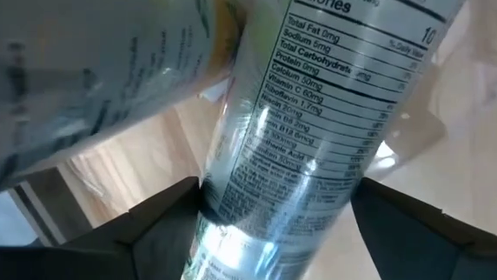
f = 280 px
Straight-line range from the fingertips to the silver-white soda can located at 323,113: 1.8 in.
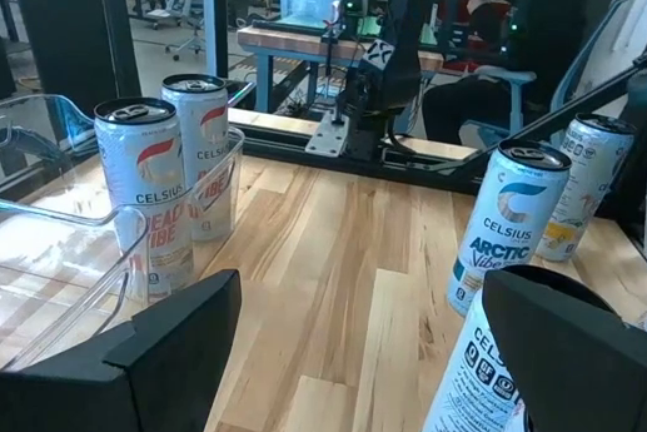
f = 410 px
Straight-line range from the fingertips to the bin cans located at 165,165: 9.5 in.
